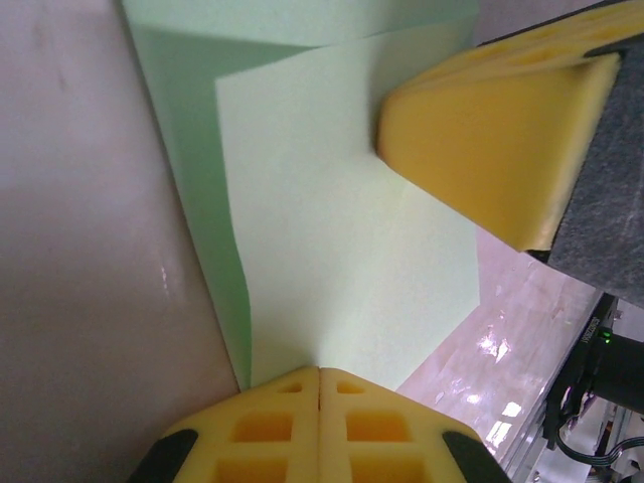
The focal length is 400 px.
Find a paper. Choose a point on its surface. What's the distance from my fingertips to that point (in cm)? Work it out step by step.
Where the fingertips would meet: pixel (318, 389), depth ~ 9.4 cm
Paper: pixel (325, 95), depth ~ 7.5 cm
Forward = object depth - fingertip depth = 7.5 - 9.4 = -1.9 cm
Right of the fingertips ~ 0.1 cm
Down from the fingertips ~ -6.3 cm
Total distance = sqrt(forward**2 + right**2 + down**2) = sqrt((-1.9)**2 + 0.1**2 + (-6.3)**2) = 6.6 cm
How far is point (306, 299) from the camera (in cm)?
8.5
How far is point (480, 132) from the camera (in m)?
0.07
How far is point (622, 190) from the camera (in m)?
0.06
